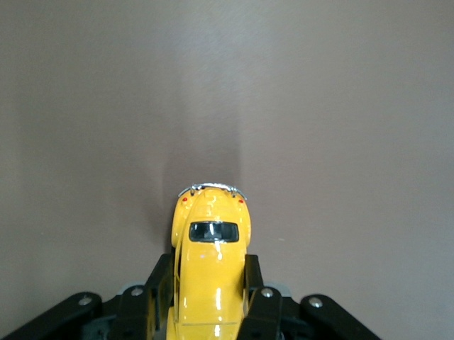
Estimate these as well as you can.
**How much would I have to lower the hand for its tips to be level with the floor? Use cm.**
around 2.5cm

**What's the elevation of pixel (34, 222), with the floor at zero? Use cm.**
around 0.0cm

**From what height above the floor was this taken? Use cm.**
around 18.5cm

